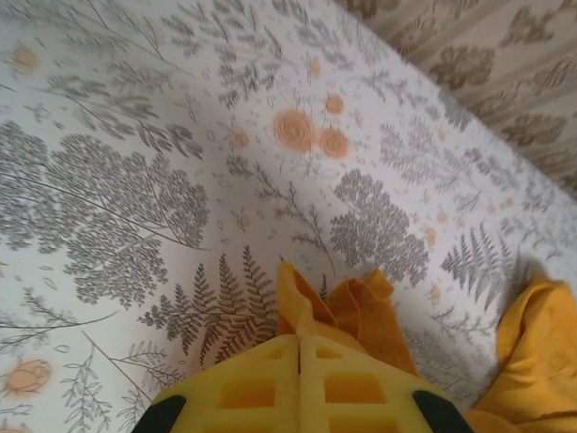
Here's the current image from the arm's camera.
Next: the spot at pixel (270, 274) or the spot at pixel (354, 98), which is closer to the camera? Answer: The spot at pixel (270, 274).
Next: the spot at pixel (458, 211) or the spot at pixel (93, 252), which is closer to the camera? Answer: The spot at pixel (93, 252).
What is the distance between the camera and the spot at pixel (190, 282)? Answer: 25.6 cm.
